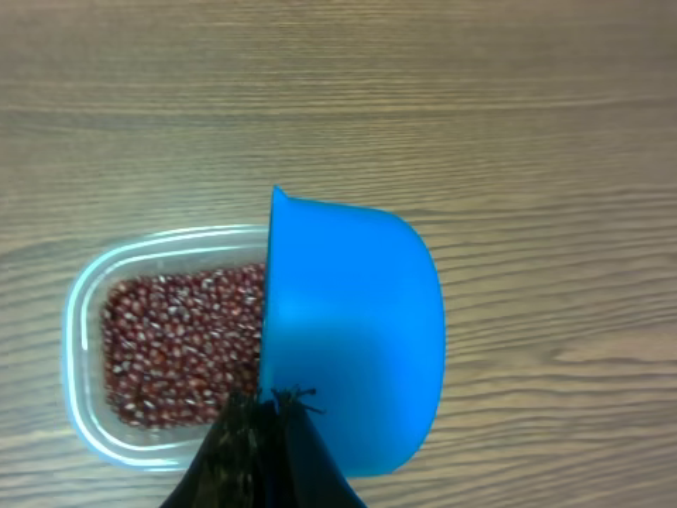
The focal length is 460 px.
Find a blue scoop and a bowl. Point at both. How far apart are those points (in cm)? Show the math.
Blue scoop: pixel (353, 346), depth ≈ 10.3 cm
Bowl: pixel (181, 251), depth ≈ 24.7 cm
Offset in the image plane ≈ 7.1 cm
Depth offset = 24.7 − 10.3 = 14.4 cm
Total distance = √(offset in the image plane² + depth offset²) = √(7.1² + 14.4²) = 16.1 cm
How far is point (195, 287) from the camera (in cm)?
27.8
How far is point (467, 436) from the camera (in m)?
0.312
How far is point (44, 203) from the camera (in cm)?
30.8
